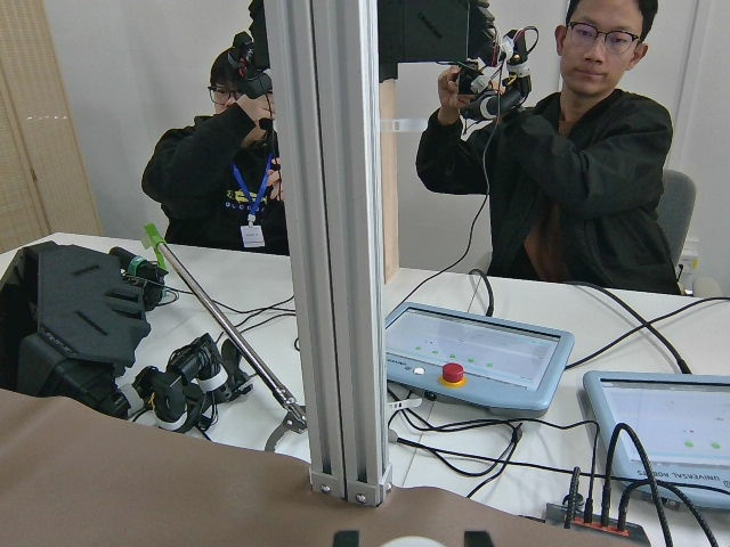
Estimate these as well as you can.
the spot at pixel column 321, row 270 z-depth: 37 cm
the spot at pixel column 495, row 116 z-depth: 114 cm
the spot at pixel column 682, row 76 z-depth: 196 cm
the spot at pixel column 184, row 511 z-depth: 45 cm
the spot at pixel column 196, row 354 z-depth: 66 cm
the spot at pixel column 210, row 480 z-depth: 48 cm
